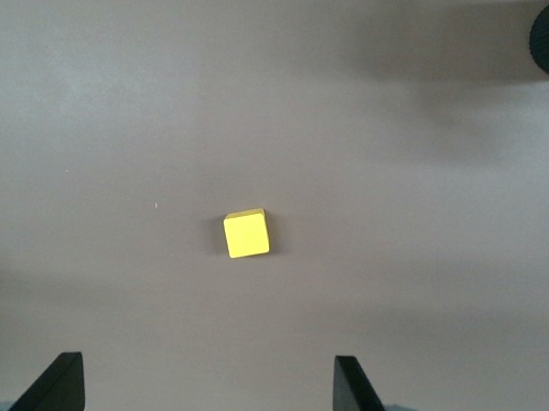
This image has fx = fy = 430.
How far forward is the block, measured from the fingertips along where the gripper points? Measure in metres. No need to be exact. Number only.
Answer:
0.36
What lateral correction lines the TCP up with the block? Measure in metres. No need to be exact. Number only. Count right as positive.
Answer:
0.02
